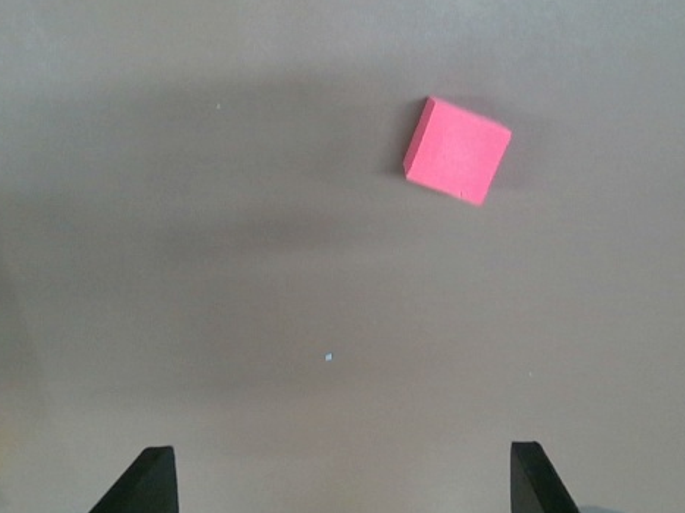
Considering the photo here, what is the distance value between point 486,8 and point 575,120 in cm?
11.7

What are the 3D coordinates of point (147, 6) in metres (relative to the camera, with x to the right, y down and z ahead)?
(-0.150, -0.193, 0.442)

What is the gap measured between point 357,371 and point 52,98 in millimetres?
354

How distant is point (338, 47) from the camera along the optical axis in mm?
443

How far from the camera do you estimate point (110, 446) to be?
59.8 cm

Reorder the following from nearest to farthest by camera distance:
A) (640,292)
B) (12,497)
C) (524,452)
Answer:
(524,452)
(640,292)
(12,497)

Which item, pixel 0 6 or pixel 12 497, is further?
pixel 12 497

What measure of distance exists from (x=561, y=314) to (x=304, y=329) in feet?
0.784

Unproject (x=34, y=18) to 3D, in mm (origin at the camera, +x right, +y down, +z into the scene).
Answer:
(-239, -185, 452)

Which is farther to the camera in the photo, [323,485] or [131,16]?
[323,485]

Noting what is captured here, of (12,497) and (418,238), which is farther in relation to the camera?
(12,497)

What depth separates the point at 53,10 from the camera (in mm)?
448

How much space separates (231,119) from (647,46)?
338mm

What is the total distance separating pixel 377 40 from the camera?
1.441ft

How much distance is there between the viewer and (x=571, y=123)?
1.483 ft

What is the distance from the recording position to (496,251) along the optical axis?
49.6 centimetres

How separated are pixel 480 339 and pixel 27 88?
17.47 inches

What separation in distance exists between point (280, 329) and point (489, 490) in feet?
0.928

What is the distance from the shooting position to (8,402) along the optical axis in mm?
586

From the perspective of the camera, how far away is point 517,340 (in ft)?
1.728

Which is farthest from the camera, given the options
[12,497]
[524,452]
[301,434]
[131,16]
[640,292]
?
[12,497]

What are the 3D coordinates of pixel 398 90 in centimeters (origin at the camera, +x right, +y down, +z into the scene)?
(4.5, -13.4, 45.2)

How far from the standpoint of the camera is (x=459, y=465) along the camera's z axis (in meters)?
0.582
